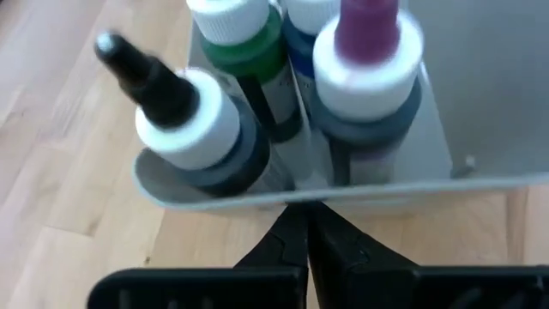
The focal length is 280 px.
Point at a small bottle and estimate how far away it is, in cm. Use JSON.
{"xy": [202, 134], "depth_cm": 7.6}
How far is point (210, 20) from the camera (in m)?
0.09
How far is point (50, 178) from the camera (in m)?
0.21
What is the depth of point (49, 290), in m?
0.18
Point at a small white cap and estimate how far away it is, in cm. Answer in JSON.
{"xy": [232, 20], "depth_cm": 9.0}
